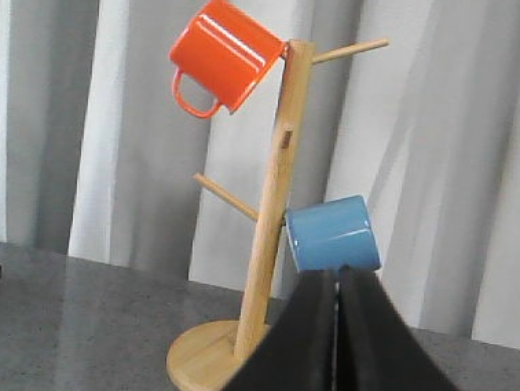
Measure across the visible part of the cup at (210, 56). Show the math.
Actual size ≈ 6.6 cm
Edge pixels: (181, 34), (250, 88)
Size in the image = √((250 - 181)² + (88 - 34)²) = 88 px
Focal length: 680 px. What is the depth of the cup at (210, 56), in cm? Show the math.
Distance from the camera = focal length × actual size / size in the image = 680 × 6.6 / 88 = 51.0 cm
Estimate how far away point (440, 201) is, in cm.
70.4
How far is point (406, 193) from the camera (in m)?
0.70
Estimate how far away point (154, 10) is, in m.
0.69
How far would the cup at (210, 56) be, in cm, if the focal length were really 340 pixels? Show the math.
Distance from the camera = focal length × actual size / size in the image = 340 × 6.6 / 88 = 25.5 cm
